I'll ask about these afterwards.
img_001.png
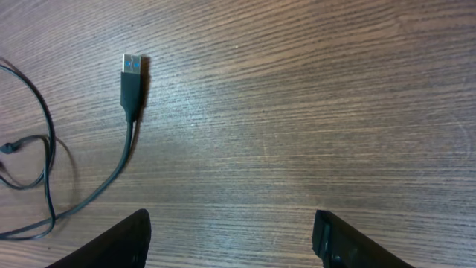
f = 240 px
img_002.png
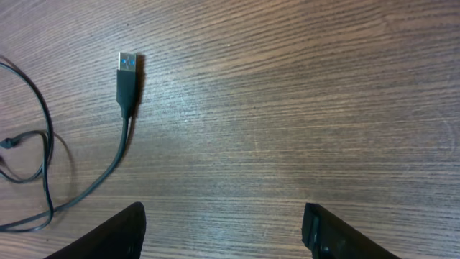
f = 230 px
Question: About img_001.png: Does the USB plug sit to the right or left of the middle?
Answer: left

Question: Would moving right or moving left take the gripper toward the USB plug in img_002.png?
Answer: left

